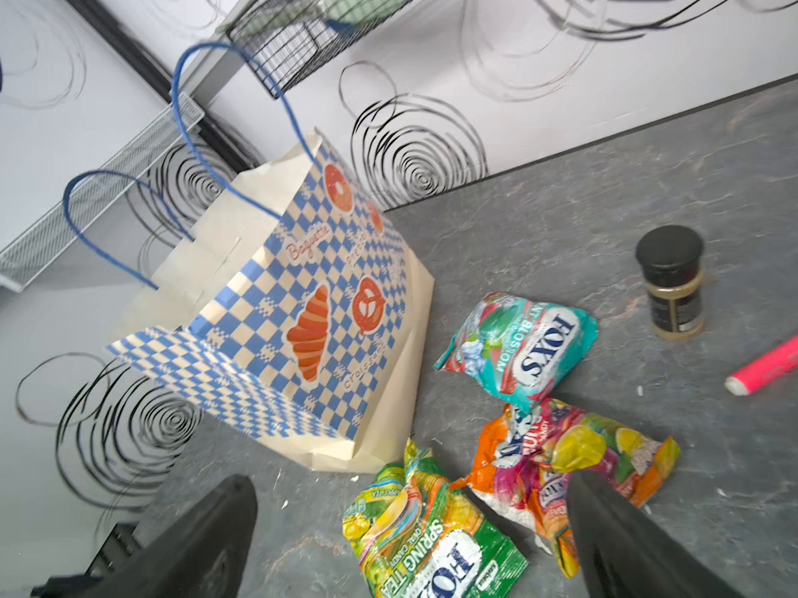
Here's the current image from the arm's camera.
Query: Filling the blank in 'the green packet @ (428, 546) is to the ___ of the pink marker @ (747, 382)', which word makes it true, right or left?
Result: Left
Query: In standard pixel coordinates, does the teal packet @ (521, 341) have a smaller x-coordinate than the pink marker @ (747, 382)?
Result: Yes
Query: Measuring in pixels up from the bottom edge of the photo, is the pink marker @ (747, 382) at a greater height than the green packet @ (428, 546)?
Result: Yes
